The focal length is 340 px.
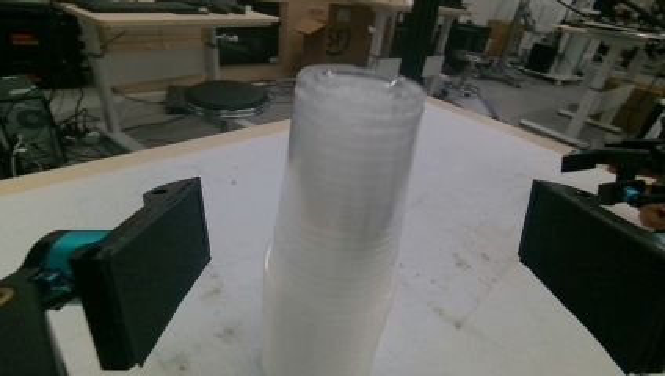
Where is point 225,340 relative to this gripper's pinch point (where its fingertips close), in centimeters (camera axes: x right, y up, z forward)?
(-8.3, -9.6, 11.6)

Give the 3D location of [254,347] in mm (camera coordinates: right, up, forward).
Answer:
(-53, -107, 229)

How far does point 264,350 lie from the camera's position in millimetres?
191

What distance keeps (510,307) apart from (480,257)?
60mm

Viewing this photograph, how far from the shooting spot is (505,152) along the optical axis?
1.882ft

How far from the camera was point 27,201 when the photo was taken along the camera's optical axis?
1.048 ft

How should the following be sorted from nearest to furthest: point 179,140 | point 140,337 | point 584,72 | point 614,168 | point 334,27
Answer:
point 140,337
point 614,168
point 179,140
point 334,27
point 584,72

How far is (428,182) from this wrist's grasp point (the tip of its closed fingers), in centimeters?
35.9

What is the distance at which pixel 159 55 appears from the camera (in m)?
1.627

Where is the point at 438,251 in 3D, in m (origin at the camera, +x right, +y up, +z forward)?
(0.104, -0.062, 0.335)

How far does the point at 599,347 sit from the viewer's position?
264 mm

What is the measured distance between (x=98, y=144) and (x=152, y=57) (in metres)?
0.484

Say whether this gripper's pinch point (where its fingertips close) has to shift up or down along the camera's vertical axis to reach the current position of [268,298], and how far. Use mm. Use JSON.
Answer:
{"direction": "down", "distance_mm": 47}

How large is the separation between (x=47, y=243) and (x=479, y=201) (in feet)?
1.420

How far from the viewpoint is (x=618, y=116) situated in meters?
2.851

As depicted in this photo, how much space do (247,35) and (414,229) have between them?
2645 mm

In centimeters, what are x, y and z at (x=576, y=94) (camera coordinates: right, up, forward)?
(277.7, 106.6, 385.0)

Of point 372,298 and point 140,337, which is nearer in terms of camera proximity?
point 140,337

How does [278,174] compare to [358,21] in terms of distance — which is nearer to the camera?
[278,174]

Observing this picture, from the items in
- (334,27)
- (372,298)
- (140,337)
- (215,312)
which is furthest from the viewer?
(334,27)

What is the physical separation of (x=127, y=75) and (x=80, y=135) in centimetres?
35.9

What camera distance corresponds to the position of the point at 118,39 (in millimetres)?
1580

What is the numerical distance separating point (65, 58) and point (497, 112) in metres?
3.125

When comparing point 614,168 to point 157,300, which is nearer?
point 157,300

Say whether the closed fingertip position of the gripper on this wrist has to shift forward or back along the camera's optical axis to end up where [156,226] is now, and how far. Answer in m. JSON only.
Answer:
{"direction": "back", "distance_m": 0.042}

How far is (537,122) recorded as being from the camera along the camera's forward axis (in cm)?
274.0

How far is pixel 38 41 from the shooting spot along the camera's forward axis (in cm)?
195.9
